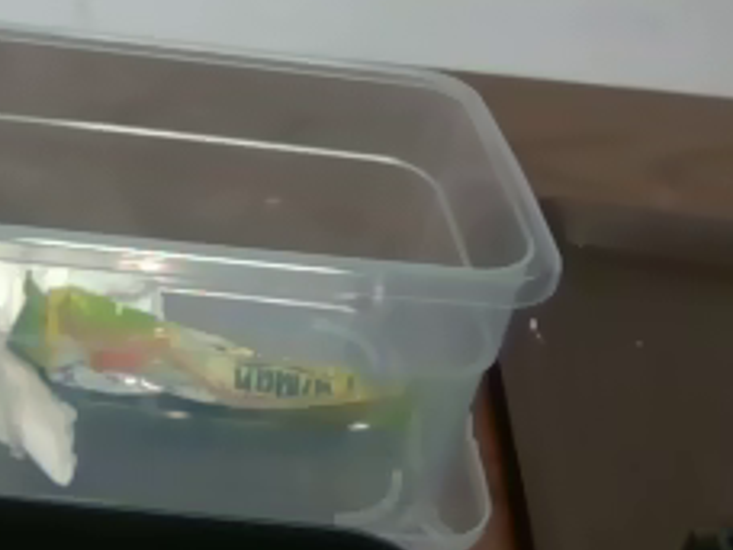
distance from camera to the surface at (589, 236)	19.2 inches.
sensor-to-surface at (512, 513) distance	13.3 inches.
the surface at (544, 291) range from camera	10.9 inches.
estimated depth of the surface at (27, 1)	22.5 inches.
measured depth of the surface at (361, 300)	10.4 inches.
